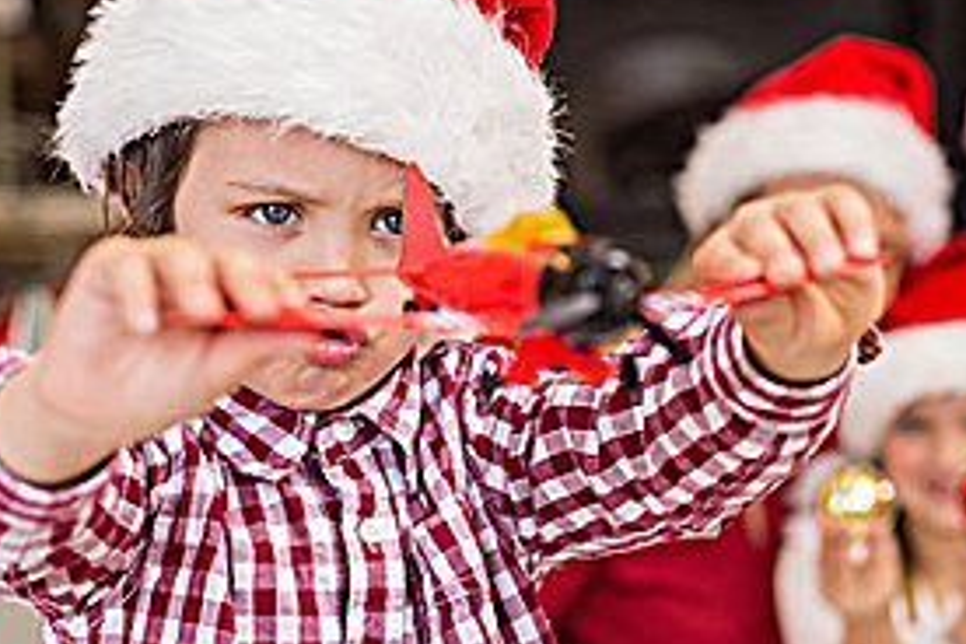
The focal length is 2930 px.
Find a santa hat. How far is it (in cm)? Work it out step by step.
Position in the image: (337, 43)
Edge pixels: (89, 29), (544, 54)
Size in pixels = √((544 - 89)² + (54 - 29)²) = 456 px
Physical size ≈ 23.1 cm
Depth = focal length · physical size / size in pixels = 2930 · 23.1 / 456 = 148.4 cm
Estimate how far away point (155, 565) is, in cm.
147.2
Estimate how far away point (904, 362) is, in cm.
198.7
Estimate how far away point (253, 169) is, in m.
1.459
